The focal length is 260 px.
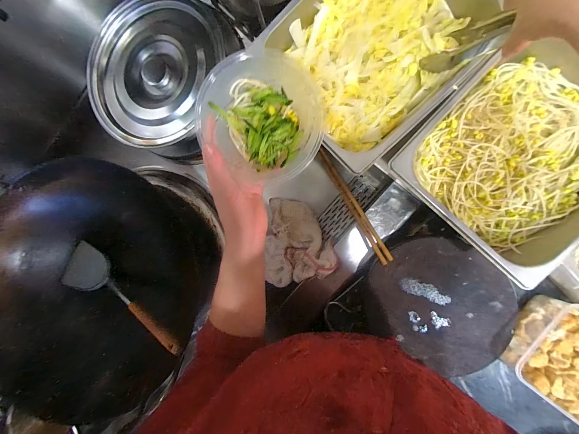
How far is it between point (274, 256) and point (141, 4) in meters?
0.552

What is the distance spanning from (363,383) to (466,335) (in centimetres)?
30.9

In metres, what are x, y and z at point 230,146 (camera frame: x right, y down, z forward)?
(-0.078, -0.093, 0.346)

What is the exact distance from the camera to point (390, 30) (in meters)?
0.444

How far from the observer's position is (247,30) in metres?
0.512

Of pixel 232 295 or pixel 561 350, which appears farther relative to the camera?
pixel 561 350

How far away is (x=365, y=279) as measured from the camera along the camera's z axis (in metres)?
0.517

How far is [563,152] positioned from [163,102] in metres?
0.705

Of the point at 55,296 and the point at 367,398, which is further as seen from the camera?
the point at 55,296

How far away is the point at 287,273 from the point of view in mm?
563

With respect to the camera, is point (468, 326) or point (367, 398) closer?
point (367, 398)

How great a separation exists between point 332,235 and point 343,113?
0.246 m

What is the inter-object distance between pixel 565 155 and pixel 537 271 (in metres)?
0.208

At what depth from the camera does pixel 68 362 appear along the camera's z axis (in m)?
0.542

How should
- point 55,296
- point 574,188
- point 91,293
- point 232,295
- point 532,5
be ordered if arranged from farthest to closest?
point 91,293
point 55,296
point 574,188
point 232,295
point 532,5

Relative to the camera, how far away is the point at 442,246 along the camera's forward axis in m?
0.472

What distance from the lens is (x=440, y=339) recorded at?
1.577ft

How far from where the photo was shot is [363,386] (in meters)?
0.277

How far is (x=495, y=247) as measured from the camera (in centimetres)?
44.8

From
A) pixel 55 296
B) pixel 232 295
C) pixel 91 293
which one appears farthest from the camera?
pixel 91 293

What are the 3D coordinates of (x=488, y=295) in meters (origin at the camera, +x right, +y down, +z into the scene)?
(0.349, 0.138, 0.462)

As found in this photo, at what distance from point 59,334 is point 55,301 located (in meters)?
0.069

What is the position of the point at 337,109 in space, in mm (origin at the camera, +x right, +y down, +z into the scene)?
(84, -190, 461)
